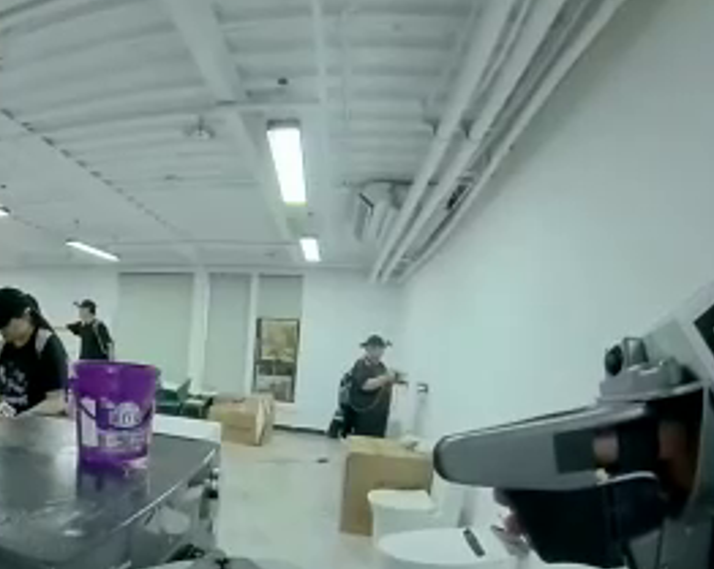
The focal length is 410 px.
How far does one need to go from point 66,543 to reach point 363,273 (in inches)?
205.60

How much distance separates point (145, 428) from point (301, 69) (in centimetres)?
221.5

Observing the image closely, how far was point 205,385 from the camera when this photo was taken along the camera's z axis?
4.713 meters

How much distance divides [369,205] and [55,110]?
8.554 ft

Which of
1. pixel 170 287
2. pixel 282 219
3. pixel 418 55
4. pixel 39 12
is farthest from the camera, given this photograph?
pixel 170 287

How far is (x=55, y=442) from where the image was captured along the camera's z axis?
597 millimetres

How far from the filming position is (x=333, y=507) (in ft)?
10.531

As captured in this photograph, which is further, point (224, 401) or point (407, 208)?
point (224, 401)

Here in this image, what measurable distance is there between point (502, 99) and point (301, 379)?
3.927m

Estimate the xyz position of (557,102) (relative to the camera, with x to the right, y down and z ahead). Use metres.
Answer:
(1.006, -0.899, 2.060)

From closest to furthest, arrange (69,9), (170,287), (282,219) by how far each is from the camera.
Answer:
(69,9)
(282,219)
(170,287)

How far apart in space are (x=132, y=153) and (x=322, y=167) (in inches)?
62.01

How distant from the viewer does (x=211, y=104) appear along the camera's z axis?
7.359 feet

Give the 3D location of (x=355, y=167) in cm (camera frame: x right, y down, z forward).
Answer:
(1.0, -98.7, 359.3)

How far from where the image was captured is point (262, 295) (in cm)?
514.4

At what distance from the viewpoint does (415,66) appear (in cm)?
229.8

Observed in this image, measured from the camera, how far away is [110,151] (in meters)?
2.949

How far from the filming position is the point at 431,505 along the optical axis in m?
2.564

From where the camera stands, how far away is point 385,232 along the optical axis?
441.8 centimetres

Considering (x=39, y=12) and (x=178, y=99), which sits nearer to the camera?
(x=39, y=12)

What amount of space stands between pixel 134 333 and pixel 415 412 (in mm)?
3507

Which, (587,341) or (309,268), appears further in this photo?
(309,268)

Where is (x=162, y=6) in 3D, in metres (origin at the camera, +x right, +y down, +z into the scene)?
(-0.793, -1.342, 1.658)
